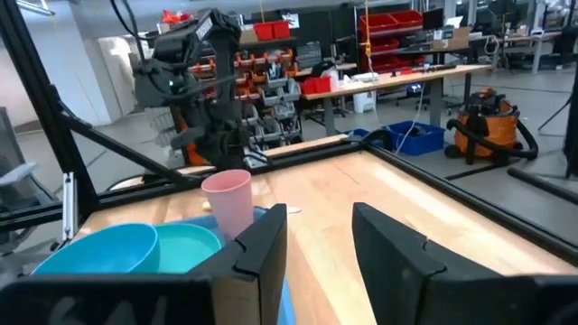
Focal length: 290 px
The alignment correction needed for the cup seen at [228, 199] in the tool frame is 4.2 inches left and 6.2 inches down.
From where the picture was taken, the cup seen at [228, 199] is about 18.1 inches away.
